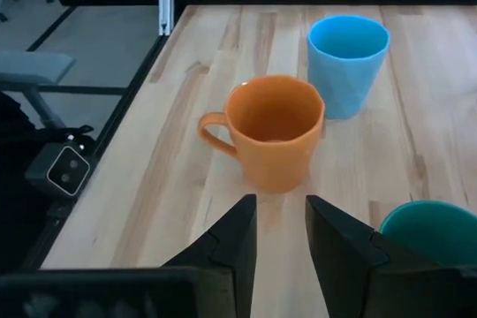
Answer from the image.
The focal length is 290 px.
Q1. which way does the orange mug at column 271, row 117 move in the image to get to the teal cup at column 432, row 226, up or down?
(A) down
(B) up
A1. (A) down

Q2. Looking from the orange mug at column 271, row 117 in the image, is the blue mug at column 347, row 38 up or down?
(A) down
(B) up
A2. (B) up

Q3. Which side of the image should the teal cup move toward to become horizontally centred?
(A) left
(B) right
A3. (A) left

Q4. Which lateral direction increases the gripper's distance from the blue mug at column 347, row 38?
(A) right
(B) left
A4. (B) left

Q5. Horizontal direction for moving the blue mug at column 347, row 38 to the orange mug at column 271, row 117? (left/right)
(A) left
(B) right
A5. (A) left

